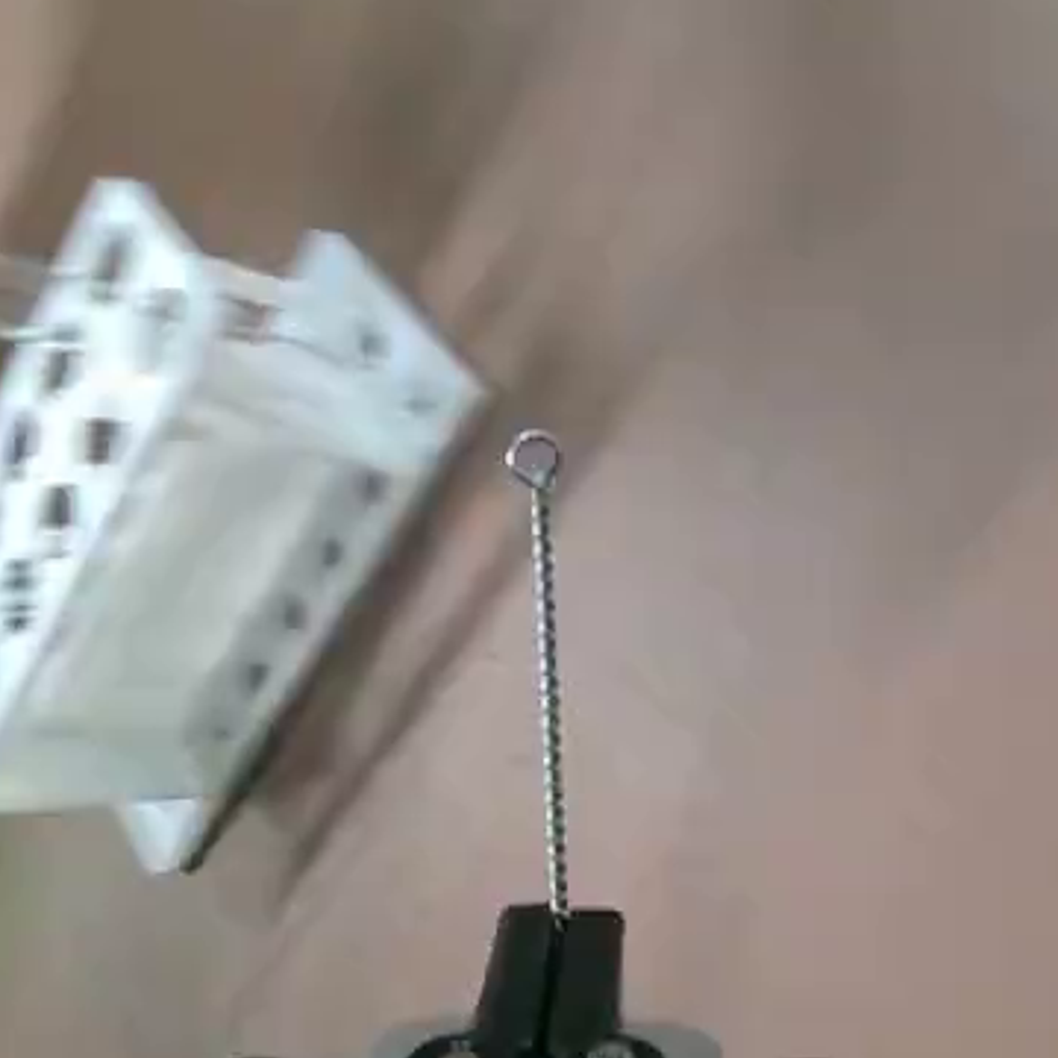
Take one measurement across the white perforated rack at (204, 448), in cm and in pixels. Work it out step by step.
Physical span: about 21.5 cm
Edges: (27, 811), (317, 232)
Span in the image = sqrt((317 - 27)^2 + (811 - 232)^2) = 648 px
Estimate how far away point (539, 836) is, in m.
0.318
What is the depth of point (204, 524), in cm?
35.8
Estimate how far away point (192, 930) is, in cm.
41.0
